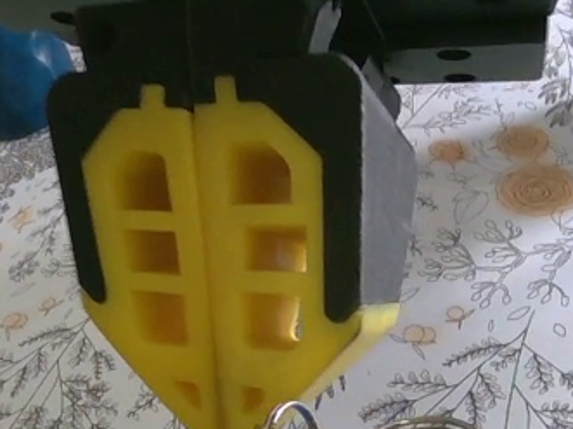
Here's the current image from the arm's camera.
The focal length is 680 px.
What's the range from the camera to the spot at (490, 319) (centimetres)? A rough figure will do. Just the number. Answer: 28
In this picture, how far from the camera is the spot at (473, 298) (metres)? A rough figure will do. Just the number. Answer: 0.29
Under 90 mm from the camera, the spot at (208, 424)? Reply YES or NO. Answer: NO
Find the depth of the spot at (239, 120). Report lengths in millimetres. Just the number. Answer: 99
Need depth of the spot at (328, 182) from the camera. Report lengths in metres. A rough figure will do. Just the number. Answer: 0.10
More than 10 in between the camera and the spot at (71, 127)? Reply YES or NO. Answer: NO
